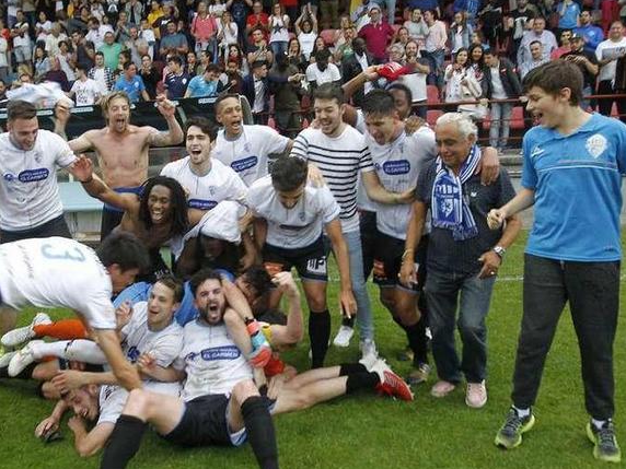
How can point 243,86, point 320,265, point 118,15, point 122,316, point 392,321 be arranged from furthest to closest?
point 118,15 > point 243,86 > point 392,321 > point 320,265 > point 122,316

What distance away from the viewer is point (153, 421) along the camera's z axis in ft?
12.5

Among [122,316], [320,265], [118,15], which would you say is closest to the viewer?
[122,316]

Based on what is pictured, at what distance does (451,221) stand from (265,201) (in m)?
1.31

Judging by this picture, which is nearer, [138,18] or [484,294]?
[484,294]

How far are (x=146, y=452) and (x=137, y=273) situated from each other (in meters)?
1.07

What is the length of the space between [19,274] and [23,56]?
14.1 meters

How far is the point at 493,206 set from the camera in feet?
14.3

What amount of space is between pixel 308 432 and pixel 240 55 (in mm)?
9804

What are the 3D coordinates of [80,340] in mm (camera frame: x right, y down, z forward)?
(-1538, 704, 4502)

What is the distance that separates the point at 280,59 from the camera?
11739mm

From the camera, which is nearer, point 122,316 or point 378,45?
point 122,316

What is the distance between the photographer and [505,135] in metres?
11.5

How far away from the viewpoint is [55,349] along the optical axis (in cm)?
461

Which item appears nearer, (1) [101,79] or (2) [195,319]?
(2) [195,319]

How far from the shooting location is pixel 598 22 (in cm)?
1344

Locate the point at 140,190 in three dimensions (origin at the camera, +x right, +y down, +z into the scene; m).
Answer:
(-1.38, -0.35, 5.49)

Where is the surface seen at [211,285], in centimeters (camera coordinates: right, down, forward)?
(-63, 32, 428)

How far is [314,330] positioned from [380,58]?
29.2 feet

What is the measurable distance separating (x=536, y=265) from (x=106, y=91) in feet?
35.4

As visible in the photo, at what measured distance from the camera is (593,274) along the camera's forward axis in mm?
3625

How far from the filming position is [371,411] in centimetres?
459

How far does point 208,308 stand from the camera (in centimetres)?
423
